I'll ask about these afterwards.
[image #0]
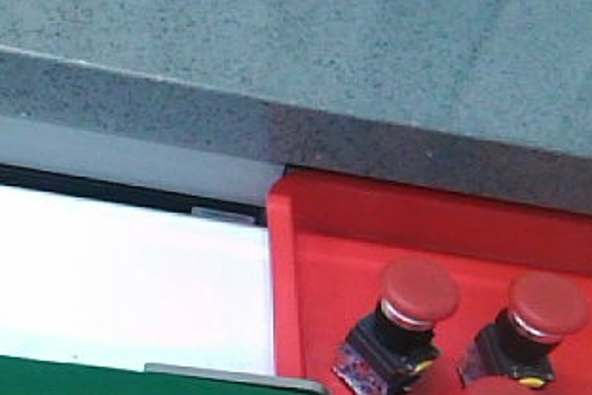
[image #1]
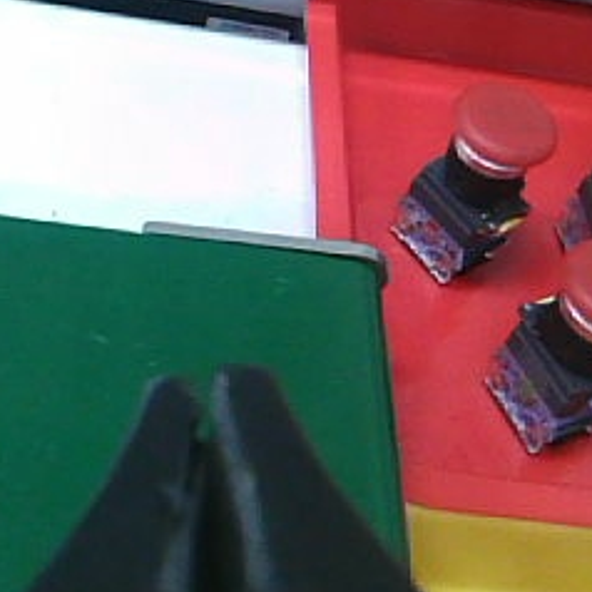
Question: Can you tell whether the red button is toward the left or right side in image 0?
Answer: right

